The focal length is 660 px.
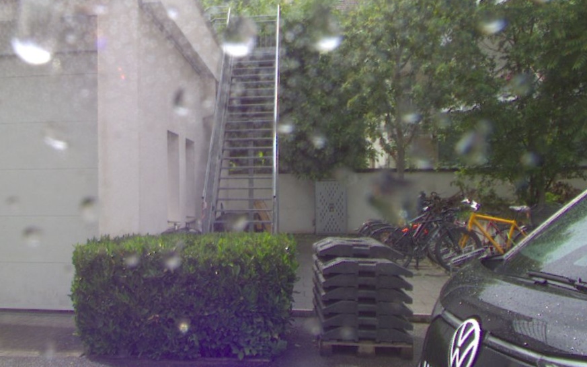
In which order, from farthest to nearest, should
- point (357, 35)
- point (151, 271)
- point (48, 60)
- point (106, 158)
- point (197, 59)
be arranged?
point (357, 35) → point (197, 59) → point (48, 60) → point (106, 158) → point (151, 271)

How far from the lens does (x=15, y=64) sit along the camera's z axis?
8.46 m

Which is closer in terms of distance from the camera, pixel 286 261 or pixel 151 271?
pixel 151 271

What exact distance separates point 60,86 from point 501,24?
9527 mm

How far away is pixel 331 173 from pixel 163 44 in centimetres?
969

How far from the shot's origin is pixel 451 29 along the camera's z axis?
48.2ft

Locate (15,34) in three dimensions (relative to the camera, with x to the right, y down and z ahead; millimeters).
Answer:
(-3701, -1940, 8360)

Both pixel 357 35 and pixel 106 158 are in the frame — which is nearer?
pixel 106 158

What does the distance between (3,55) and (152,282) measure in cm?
447

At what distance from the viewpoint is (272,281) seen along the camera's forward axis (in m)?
5.95

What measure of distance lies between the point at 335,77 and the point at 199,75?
20.7 ft

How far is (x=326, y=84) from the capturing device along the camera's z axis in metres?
18.7

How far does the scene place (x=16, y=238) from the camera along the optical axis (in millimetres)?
8438

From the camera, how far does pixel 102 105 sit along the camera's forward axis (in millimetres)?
7737

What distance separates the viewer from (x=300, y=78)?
62.0ft

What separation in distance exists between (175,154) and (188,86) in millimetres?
1526

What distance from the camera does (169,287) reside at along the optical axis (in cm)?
576

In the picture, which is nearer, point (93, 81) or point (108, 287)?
point (108, 287)

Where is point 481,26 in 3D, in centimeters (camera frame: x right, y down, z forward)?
(371, -307, 1447)

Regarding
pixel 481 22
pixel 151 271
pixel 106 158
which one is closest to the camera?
pixel 151 271

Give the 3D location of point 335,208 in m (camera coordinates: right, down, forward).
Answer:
(1.07, 0.64, 18.42)

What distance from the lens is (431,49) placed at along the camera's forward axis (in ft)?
46.7

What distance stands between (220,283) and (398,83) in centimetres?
955
